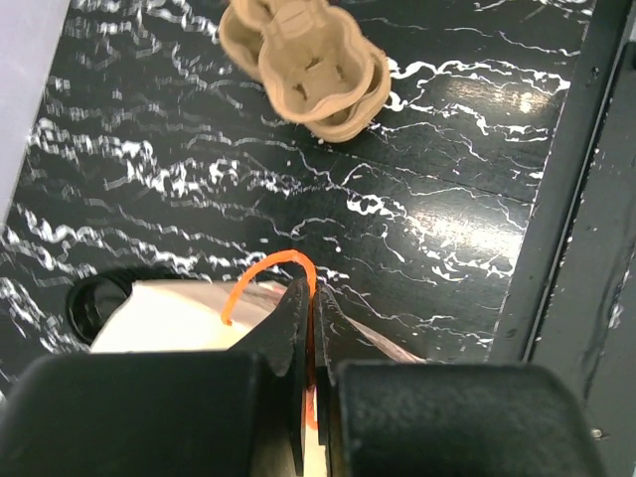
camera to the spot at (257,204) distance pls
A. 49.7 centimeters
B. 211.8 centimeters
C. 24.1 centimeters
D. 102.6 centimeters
A.
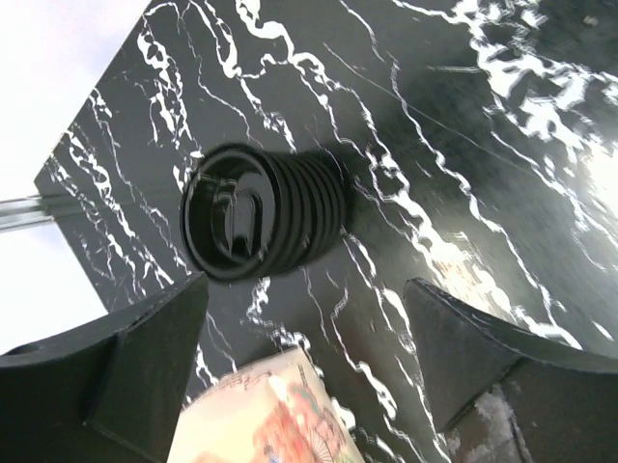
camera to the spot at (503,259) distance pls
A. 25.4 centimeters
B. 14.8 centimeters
A.
